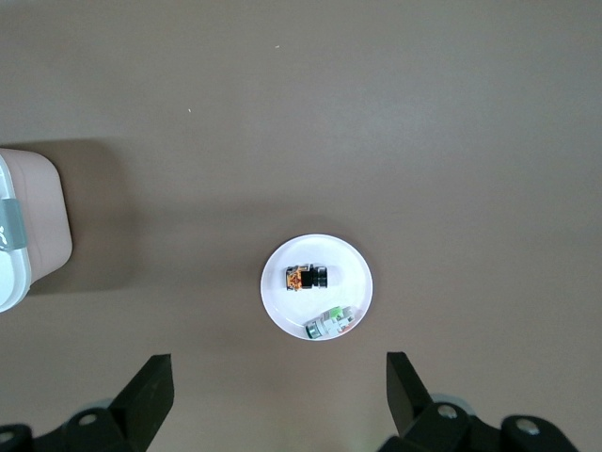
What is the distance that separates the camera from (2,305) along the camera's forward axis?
477mm

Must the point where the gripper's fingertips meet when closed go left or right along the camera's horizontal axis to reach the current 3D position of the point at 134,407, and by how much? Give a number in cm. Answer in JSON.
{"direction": "left", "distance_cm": 4.3}

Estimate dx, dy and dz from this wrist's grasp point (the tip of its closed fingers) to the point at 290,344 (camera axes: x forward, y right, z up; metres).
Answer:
(0.478, -0.012, -0.146)

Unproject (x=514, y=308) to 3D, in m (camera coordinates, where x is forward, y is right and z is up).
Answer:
(0.615, 0.359, -0.138)

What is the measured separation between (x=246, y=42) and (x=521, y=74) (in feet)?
1.377

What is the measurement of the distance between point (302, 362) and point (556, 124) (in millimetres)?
567

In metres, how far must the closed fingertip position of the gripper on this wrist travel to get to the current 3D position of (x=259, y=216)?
0.450

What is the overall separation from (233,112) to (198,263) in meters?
0.256

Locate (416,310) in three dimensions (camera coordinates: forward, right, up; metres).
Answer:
(0.622, 0.194, -0.142)

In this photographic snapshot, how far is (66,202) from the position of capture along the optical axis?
609 millimetres

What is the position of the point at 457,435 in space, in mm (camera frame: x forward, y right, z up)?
(94, 40, -54)

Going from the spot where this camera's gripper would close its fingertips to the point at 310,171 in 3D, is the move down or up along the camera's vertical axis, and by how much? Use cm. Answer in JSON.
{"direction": "up", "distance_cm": 14.9}

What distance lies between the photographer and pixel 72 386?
0.674m

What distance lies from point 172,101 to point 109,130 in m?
0.116

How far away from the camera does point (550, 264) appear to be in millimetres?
598

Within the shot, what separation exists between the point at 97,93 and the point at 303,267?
1.416 feet

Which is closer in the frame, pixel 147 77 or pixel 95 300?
pixel 147 77

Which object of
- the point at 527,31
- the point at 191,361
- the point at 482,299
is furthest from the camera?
the point at 191,361

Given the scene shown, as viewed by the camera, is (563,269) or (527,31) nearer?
(527,31)

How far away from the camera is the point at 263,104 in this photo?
0.568m

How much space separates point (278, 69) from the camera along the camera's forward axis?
0.558 meters

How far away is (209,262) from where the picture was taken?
620 mm

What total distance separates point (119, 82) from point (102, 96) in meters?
0.036

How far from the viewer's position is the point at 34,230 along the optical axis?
0.511m

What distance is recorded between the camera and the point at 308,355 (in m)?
0.645

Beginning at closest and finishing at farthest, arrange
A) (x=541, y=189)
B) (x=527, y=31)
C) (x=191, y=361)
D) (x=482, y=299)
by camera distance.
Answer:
(x=527, y=31), (x=541, y=189), (x=482, y=299), (x=191, y=361)

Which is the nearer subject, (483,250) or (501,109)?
(501,109)
